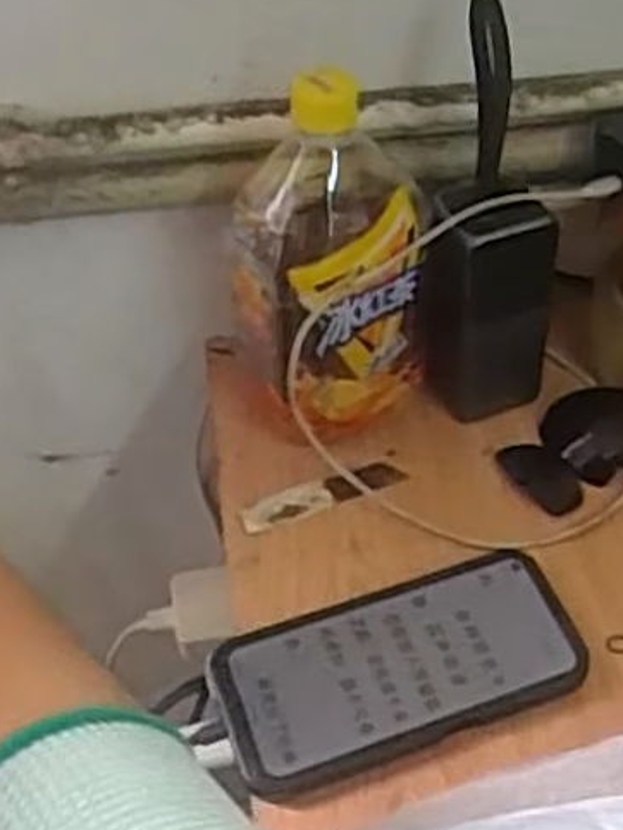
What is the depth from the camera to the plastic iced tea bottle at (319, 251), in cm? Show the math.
Opposite edges: (326, 66), (326, 430)
Physical span across the line of sight ≈ 18.6 cm
Span in the image = 430 - 66 = 364 px
Focal length ≈ 1190 px
Distance = focal length * physical span / span in the image = 1190 * 18.6 / 364 = 60.8 cm
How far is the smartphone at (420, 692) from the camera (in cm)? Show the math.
Opposite edges: (225, 732), (567, 614)
Physical span across the line of sight ≈ 16.8 cm
Span in the image = sqrt((567 - 225)^2 + (732 - 614)^2) = 362 px
Distance = focal length * physical span / span in the image = 1190 * 16.8 / 362 = 55.2 cm
